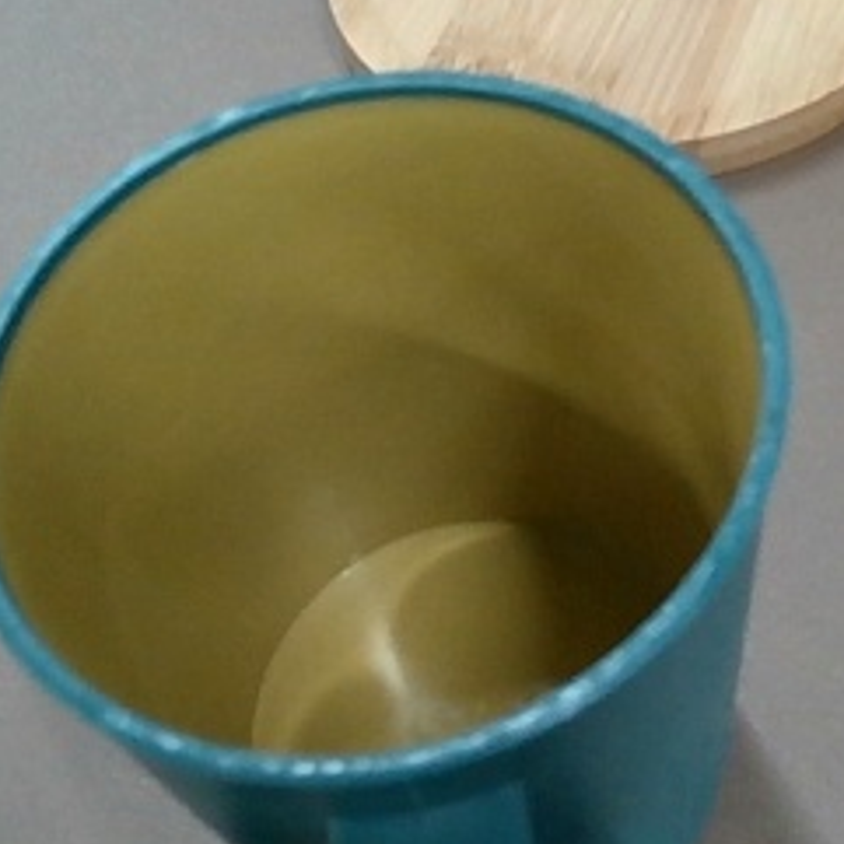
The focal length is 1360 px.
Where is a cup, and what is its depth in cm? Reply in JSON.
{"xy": [369, 432], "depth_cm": 20.1}
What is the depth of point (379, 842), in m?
0.117
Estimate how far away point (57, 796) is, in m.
0.217
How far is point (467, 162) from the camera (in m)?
0.157
